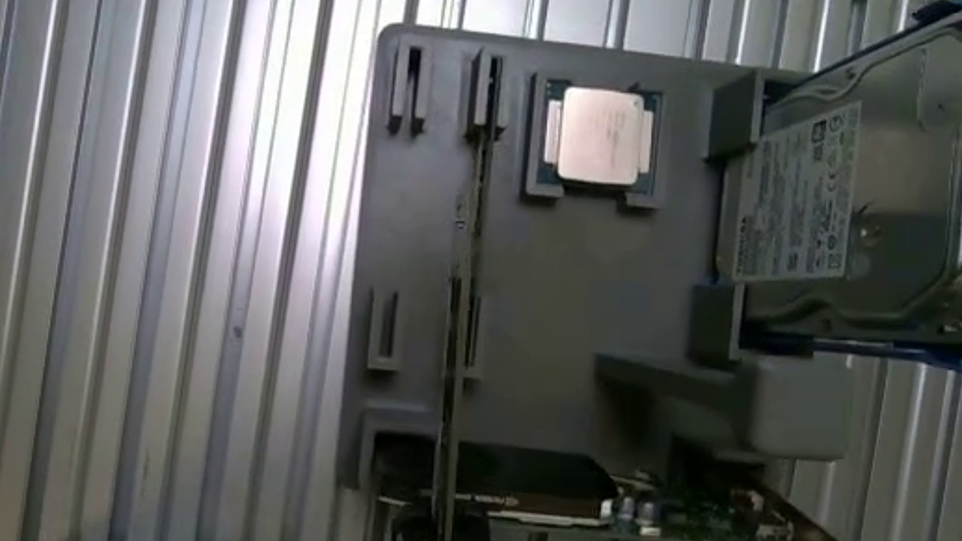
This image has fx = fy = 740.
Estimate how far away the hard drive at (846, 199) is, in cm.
27.1
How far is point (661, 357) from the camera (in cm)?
34.4
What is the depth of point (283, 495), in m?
0.34
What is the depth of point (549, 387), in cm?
34.2
